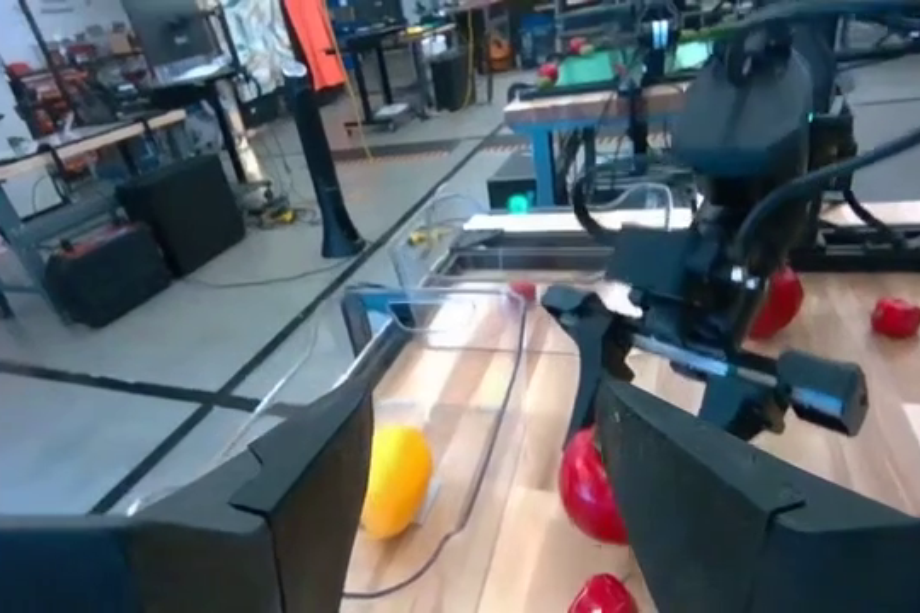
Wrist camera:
Prompt: How long is a straight line from the fingertips to the red toy fruit at column 586, row 496? In inches, please. Answer in JSON.
Response: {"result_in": 8.5}

